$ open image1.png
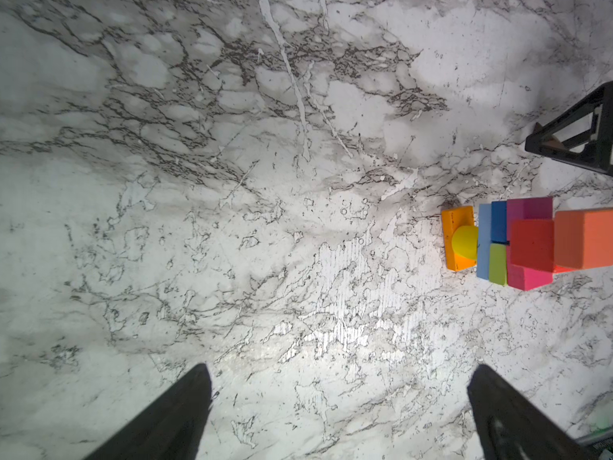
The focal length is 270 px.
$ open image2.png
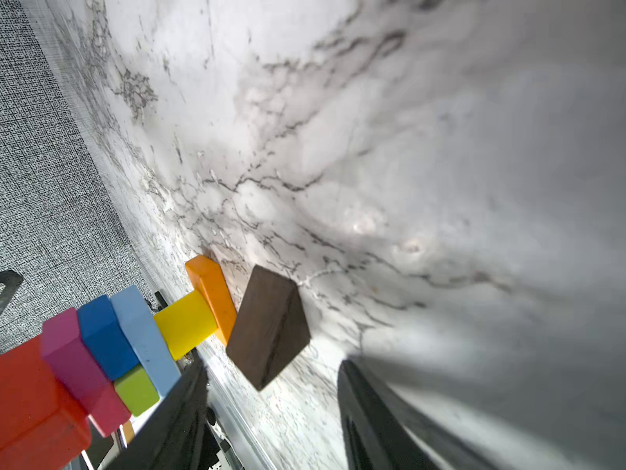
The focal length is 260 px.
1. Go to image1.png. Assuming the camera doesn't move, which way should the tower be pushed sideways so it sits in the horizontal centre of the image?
Left
